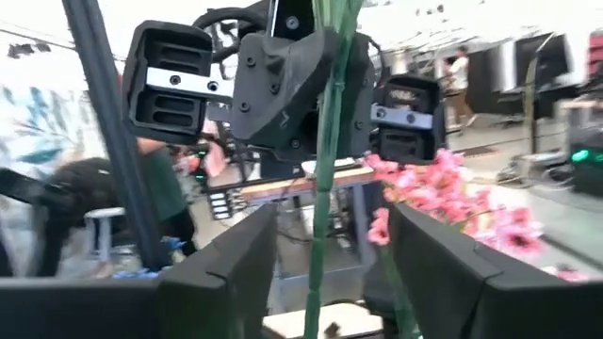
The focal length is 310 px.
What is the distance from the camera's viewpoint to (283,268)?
1.948 m

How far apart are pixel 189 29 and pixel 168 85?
0.034 m

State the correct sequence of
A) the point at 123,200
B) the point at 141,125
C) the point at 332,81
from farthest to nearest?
the point at 123,200 > the point at 141,125 > the point at 332,81

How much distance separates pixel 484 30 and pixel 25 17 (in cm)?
537.0

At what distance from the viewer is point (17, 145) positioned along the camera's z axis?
205.1 centimetres

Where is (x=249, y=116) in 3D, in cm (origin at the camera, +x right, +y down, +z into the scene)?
(-2.6, -2.6, 15.7)

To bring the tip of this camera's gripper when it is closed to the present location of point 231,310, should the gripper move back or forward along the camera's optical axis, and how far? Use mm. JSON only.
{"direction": "back", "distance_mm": 49}

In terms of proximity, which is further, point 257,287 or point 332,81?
point 332,81

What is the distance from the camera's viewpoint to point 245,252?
2.73 inches

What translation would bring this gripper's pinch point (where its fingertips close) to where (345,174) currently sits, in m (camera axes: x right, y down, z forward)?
(0.251, 0.025, 1.676)

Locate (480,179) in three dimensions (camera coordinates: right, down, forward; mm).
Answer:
(2065, 140, 3479)

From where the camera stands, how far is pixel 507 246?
0.855 ft

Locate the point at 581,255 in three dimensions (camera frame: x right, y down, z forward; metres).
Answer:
(1.835, 0.578, 1.981)

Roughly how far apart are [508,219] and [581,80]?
4093 mm

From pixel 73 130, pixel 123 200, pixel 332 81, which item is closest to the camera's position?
pixel 332 81

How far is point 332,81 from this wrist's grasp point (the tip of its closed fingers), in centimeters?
5.6

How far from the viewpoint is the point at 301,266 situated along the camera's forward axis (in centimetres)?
195.5

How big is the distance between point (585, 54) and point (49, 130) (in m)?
5.051

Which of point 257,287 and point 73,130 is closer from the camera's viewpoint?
point 257,287

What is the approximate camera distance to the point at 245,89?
0.522 ft

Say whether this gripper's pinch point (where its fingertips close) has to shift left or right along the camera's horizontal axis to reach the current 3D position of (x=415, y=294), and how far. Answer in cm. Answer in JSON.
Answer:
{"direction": "right", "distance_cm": 2.3}

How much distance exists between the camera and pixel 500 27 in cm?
423.2

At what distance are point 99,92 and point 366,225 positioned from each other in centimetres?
163.4

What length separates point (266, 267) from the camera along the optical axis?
8.6cm

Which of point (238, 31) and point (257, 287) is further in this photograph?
point (238, 31)

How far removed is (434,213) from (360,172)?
1480mm

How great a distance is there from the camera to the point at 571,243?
83.56 inches
